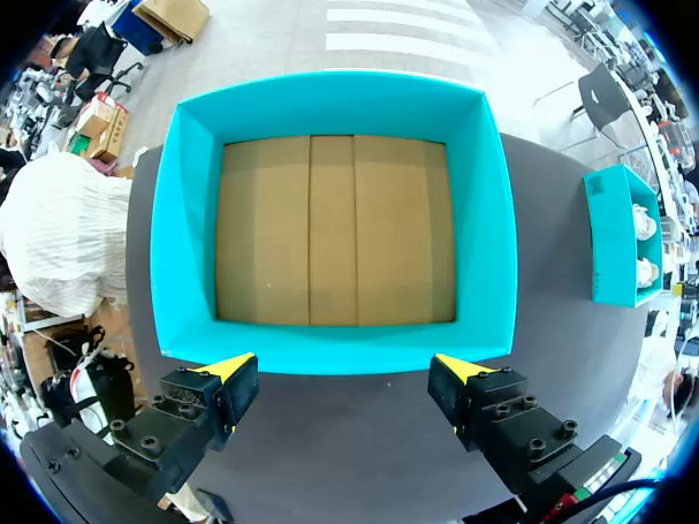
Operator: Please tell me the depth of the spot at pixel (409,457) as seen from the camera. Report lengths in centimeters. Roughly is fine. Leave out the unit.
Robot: 34
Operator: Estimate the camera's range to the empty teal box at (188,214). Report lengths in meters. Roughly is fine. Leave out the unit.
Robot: 0.26
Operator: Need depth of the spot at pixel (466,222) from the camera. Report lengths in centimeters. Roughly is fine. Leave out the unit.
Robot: 30
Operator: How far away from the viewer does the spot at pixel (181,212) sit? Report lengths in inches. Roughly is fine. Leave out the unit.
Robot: 10
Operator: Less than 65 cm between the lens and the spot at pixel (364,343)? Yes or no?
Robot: Yes.
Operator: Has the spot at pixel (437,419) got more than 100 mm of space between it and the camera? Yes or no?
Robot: Yes.
